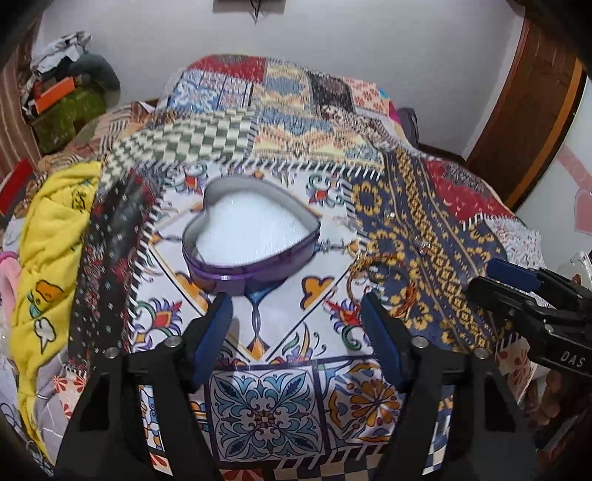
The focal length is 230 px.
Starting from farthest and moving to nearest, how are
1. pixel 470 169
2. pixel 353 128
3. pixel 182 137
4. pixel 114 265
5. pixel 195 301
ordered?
pixel 470 169, pixel 353 128, pixel 182 137, pixel 114 265, pixel 195 301

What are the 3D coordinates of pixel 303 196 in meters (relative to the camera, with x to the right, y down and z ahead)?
(0.008, -0.046, 0.242)

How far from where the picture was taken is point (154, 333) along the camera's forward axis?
0.128 m

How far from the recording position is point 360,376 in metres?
0.121

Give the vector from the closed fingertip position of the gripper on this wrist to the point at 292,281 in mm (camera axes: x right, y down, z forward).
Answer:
(-3, -2, 41)

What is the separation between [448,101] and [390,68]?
628mm

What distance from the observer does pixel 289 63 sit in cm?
62.0

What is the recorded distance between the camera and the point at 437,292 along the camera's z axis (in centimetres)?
19.4

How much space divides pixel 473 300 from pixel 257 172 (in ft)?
0.914

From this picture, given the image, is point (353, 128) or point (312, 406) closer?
point (312, 406)

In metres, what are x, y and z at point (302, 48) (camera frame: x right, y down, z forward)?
(0.032, -1.170, 1.034)

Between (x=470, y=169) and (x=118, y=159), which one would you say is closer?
(x=118, y=159)

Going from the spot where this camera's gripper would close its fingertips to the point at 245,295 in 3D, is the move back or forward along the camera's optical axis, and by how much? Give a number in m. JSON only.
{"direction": "forward", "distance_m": 0.024}

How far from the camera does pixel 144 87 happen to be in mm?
1019

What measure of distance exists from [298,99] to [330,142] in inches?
15.27

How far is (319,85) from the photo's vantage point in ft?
1.968

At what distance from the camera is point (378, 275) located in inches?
7.61

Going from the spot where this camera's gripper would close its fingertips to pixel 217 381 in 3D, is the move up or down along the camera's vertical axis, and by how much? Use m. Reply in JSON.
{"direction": "down", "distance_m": 0.053}

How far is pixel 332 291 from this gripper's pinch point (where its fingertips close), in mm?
54

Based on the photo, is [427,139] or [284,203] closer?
[284,203]

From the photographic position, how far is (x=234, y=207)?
0.595ft

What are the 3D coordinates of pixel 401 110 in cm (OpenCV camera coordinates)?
(76.5, -93.7, 134.9)

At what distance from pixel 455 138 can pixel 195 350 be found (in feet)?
7.836

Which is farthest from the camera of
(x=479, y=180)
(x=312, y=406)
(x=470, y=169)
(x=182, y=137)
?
(x=470, y=169)

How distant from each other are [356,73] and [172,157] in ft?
4.905

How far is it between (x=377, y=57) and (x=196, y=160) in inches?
60.72

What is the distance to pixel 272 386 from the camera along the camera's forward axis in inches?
4.61
